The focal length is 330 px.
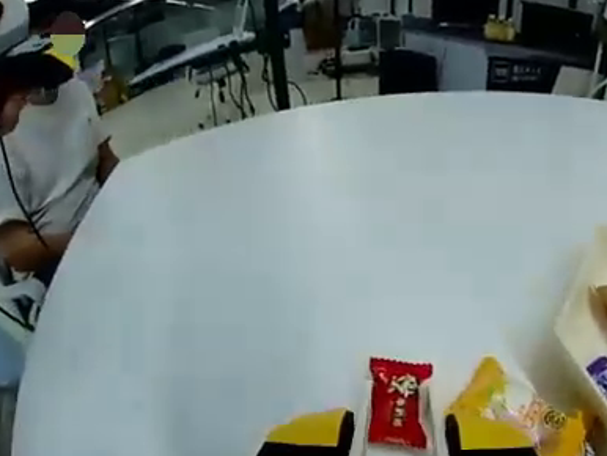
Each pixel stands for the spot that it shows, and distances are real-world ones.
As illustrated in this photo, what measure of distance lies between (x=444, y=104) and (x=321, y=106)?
200mm

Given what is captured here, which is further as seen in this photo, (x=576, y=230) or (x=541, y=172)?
(x=541, y=172)

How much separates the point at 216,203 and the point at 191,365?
0.576ft

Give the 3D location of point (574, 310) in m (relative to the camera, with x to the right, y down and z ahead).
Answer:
(0.152, 0.045, 0.139)

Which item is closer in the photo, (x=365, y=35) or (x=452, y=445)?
(x=452, y=445)

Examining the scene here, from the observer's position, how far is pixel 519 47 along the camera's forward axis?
147.7 centimetres

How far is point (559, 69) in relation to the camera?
4.902ft

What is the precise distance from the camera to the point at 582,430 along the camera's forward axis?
8.6cm

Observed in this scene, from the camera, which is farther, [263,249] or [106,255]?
[106,255]

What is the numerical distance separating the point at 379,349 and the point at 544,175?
27.0 cm

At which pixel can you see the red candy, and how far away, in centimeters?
(401, 401), 13.0 centimeters

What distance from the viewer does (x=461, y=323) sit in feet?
0.552

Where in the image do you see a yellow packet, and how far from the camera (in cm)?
[529, 422], 9.8 cm

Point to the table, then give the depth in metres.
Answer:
[340,233], 0.251 metres

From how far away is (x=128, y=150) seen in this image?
307.2 cm

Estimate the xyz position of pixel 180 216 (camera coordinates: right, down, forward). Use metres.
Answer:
(-0.125, -0.014, 0.319)

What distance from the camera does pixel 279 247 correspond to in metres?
0.252

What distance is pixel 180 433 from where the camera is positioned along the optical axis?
0.482 feet

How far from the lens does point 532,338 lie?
14.7 cm

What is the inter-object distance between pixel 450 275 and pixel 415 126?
273 mm

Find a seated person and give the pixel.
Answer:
[33, 139]
